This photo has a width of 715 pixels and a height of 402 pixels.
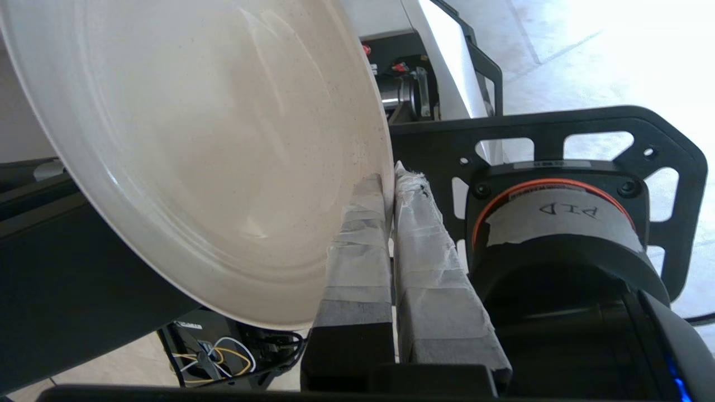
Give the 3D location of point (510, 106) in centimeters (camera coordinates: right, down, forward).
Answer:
(42.4, -27.0, 101.7)

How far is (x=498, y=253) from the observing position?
186 millimetres

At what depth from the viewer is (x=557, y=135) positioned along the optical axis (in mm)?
223

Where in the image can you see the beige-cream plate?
[212, 156]

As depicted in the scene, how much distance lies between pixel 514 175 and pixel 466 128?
0.147 ft

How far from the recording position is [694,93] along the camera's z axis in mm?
872

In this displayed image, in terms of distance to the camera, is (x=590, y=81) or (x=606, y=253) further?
(x=590, y=81)

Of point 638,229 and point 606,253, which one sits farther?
point 638,229

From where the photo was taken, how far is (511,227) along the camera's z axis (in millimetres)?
197

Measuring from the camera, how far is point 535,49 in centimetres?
93.5

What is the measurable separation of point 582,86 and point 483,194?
91.1 centimetres

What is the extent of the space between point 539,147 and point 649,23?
909mm

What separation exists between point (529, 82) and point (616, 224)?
0.924 metres

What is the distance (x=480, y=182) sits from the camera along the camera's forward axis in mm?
238

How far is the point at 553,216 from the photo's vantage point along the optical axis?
7.38 inches

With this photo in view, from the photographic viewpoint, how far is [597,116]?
8.40 inches

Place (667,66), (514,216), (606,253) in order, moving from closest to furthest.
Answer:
(606,253) < (514,216) < (667,66)

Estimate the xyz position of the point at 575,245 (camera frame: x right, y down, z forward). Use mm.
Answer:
(100, 20, 168)
